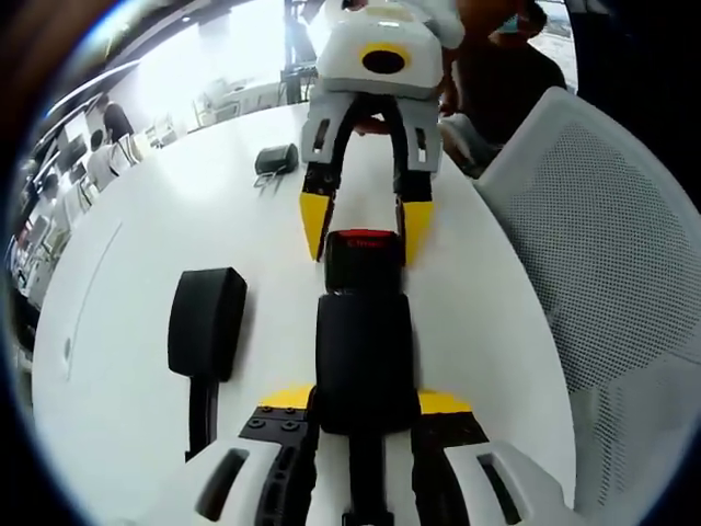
* **point (338, 351) vs point (451, 292) nearer camera:** point (338, 351)
* **farther item, point (479, 380) vs point (290, 286):** point (290, 286)
* **point (278, 362) depth (from camera):** 131 millimetres
* **camera-to-point (234, 215) distance:** 209 millimetres
* **depth reading for point (202, 232):** 197 millimetres
* **true distance point (479, 380) to point (234, 215):** 258 millimetres
* **line length point (338, 351) to point (202, 232):** 198 millimetres
